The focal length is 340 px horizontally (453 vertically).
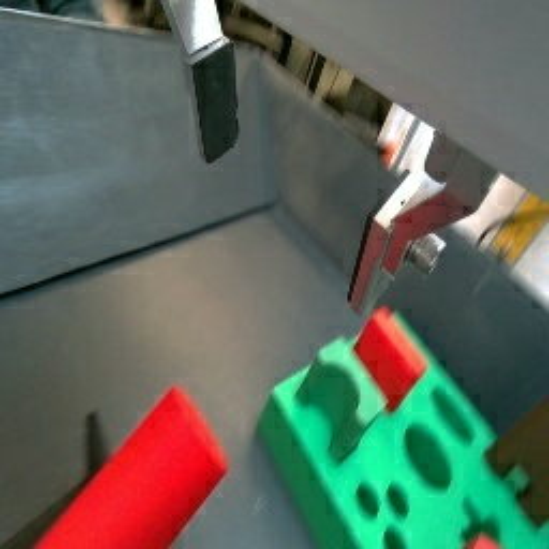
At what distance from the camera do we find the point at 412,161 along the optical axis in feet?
1.717

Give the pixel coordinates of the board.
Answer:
[408, 462]

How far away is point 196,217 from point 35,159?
199mm

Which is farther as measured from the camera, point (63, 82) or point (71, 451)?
point (63, 82)

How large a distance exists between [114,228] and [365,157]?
1.209 feet

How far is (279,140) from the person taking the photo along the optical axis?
60.0 cm

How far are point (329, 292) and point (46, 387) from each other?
1.226ft

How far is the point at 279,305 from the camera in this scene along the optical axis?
1.521 ft

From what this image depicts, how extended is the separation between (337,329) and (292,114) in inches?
11.44

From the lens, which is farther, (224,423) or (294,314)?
(294,314)

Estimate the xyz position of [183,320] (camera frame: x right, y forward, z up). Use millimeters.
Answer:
(-99, 389, -40)

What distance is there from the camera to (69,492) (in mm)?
250

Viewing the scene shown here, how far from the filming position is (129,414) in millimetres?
305

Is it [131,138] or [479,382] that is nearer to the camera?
[131,138]

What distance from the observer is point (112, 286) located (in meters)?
0.381

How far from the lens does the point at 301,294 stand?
49.3 centimetres

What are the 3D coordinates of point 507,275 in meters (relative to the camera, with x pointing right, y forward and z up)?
(0.313, 0.435, -0.001)

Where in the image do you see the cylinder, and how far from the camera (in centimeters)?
(140, 483), 16.8 centimeters

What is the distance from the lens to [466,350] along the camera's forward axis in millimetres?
469
